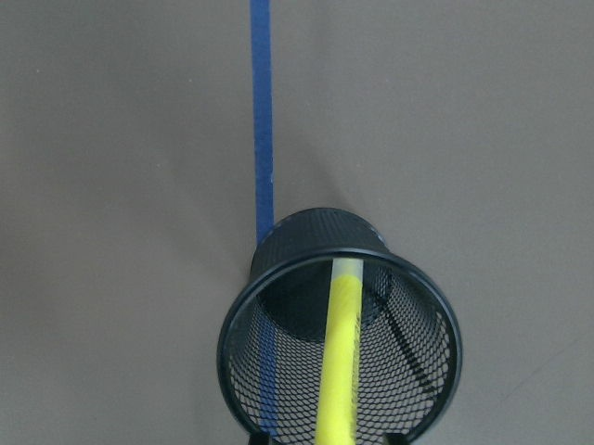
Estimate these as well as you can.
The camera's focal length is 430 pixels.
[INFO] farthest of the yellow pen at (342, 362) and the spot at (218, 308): the spot at (218, 308)
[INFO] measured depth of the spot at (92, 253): 245 mm
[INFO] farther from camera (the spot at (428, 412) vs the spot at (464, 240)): the spot at (464, 240)
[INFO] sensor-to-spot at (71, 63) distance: 223 mm
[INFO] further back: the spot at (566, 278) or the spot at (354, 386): the spot at (566, 278)
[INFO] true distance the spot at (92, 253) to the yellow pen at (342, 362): 158 mm
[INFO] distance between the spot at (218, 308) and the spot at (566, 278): 205 mm
